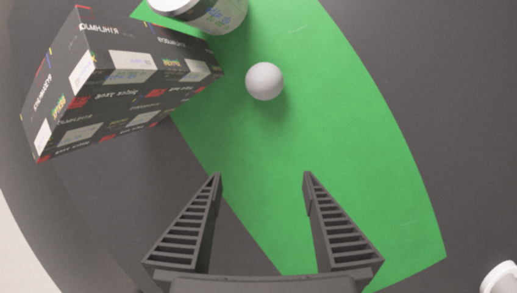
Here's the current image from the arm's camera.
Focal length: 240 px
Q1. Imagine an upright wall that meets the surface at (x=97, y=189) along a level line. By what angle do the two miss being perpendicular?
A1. Around 0 deg.

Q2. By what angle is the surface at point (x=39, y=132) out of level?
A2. Around 0 deg.

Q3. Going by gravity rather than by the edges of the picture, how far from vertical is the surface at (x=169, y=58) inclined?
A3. Around 0 deg.

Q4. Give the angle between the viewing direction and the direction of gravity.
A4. Around 20 deg.

